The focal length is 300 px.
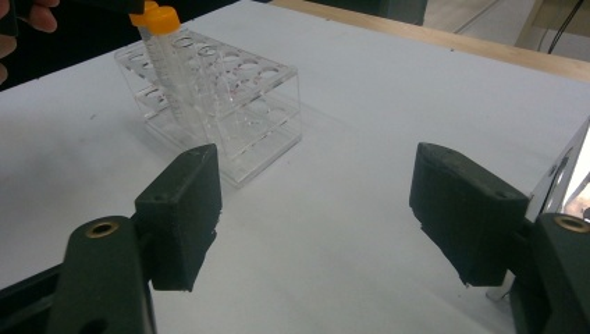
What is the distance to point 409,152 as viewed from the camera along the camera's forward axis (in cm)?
26.2

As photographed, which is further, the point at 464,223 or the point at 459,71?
the point at 459,71

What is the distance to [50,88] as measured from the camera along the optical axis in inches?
15.01

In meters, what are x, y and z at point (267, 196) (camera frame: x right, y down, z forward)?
(-0.021, 0.023, 0.238)

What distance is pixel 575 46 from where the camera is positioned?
132.1cm

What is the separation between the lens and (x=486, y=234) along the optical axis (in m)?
0.073

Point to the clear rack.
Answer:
[224, 98]

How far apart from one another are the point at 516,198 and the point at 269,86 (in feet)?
0.583

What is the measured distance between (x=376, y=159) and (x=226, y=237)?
139 millimetres

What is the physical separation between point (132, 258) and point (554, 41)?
1.579m

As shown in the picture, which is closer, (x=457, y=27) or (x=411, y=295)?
(x=411, y=295)

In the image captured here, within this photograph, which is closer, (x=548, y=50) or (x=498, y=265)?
(x=498, y=265)

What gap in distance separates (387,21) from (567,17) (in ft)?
3.512

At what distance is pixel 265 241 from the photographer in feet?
0.690

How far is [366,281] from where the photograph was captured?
0.186 metres

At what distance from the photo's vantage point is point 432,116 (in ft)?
0.967

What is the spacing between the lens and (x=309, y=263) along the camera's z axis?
197 mm

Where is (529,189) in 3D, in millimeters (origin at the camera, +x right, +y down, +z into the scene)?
(178, 17, 227)
